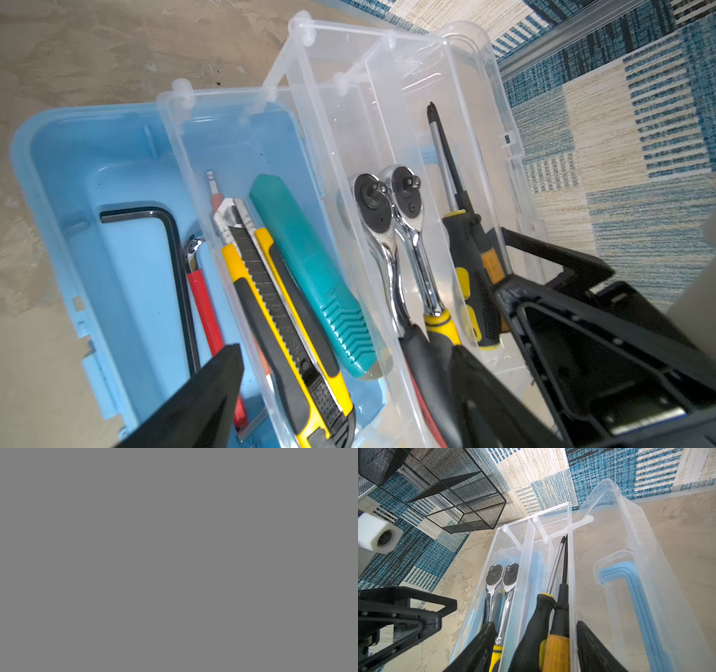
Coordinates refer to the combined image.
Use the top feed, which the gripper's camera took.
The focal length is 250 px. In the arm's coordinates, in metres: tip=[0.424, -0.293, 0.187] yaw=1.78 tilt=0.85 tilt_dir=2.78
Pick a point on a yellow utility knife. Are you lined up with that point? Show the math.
Yellow utility knife: at (279, 310)
Spot straight below the gripper: (286, 333)
Offset right in the image ≈ -0.005 m
Offset up in the image ≈ 0.011 m
Image right, in the arm's axes = (cos(yaw), sin(yaw)) = (cos(1.78), sin(1.78)) = (-0.208, 0.978)
Image up, in the arm's axes = (-sin(yaw), cos(yaw)) = (-0.978, -0.208)
Move = offset right × image right + offset up × image up = -0.005 × (-0.208, 0.978) + 0.011 × (-0.978, -0.208) = (-0.010, -0.007) m
New position = tip + move = (0.424, -0.293) + (-0.010, -0.007) = (0.414, -0.300) m
Length of the move = √((-0.010)² + (-0.007)²) = 0.012 m
Lined up (within 0.02 m)? 0.012 < 0.02, so yes
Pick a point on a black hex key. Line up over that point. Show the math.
Black hex key: at (170, 239)
Spot straight below the gripper: (286, 333)
Offset right in the image ≈ -0.065 m
Offset up in the image ≈ 0.058 m
Image right, in the arm's axes = (cos(yaw), sin(yaw)) = (cos(1.78), sin(1.78)) = (-0.208, 0.978)
Image up, in the arm's axes = (-sin(yaw), cos(yaw)) = (-0.978, -0.208)
Move = offset right × image right + offset up × image up = -0.065 × (-0.208, 0.978) + 0.058 × (-0.978, -0.208) = (-0.043, -0.076) m
New position = tip + move = (0.424, -0.293) + (-0.043, -0.076) = (0.381, -0.369) m
Length of the move = √((-0.043)² + (-0.076)²) = 0.087 m
Lined up before moving (within 0.02 m)? 0.087 ≥ 0.02, so no
